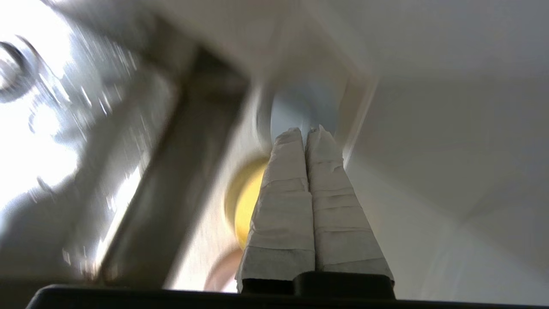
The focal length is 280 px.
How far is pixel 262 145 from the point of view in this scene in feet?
1.36

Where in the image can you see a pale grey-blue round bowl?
(291, 111)

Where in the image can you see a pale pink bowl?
[222, 271]

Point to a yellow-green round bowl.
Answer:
(245, 201)

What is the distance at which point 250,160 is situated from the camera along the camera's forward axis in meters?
0.42

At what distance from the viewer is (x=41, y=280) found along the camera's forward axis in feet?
1.46

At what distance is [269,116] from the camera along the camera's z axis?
0.40 meters
